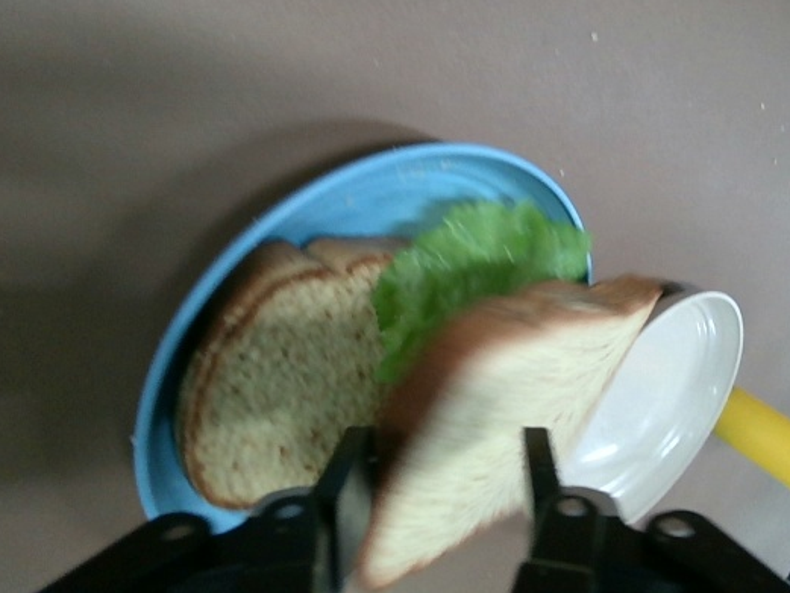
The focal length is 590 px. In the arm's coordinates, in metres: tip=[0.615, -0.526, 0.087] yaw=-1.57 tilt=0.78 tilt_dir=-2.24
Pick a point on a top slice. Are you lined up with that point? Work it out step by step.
Top slice: pixel (510, 398)
Going straight down, the gripper lands at: (447, 459)
Offset right in the picture ≈ 0.020 m
Offset up in the picture ≈ 0.014 m
Picture right, in the arm's axes = (cos(yaw), sin(yaw)) = (cos(-1.57), sin(-1.57)) = (0.001, -1.000)
Picture up, in the arm's axes = (-sin(yaw), cos(yaw)) = (1.000, 0.001)
Move = offset right * picture right + offset up * picture up = 0.020 * (0.001, -1.000) + 0.014 * (1.000, 0.001) = (0.014, -0.020) m
Goal = tip + move = (0.615, -0.526) + (0.014, -0.020) = (0.629, -0.546) m
Distance to move = sqrt(0.014^2 + (-0.020)^2) = 0.024 m
Lined up (within 0.02 m)? 0.024 >= 0.02, so no
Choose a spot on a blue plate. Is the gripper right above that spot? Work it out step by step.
Blue plate: pixel (375, 193)
Going straight down, the gripper lands at: (447, 459)
Offset right in the picture ≈ 0.030 m (measured in the arm's xy plane; from this camera angle, the point appears left of the landing spot)
Offset up in the picture ≈ 0.041 m
Picture right, in the arm's axes = (cos(yaw), sin(yaw)) = (cos(-1.57), sin(-1.57)) = (0.001, -1.000)
Picture up, in the arm's axes = (-sin(yaw), cos(yaw)) = (1.000, 0.001)
Move = offset right * picture right + offset up * picture up = 0.030 * (0.001, -1.000) + 0.041 * (1.000, 0.001) = (0.041, -0.030) m
Goal = tip + move = (0.615, -0.526) + (0.041, -0.030) = (0.656, -0.556) m
Distance to move = sqrt(0.041^2 + (-0.030)^2) = 0.051 m
Lined up (within 0.02 m)? 0.051 >= 0.02, so no
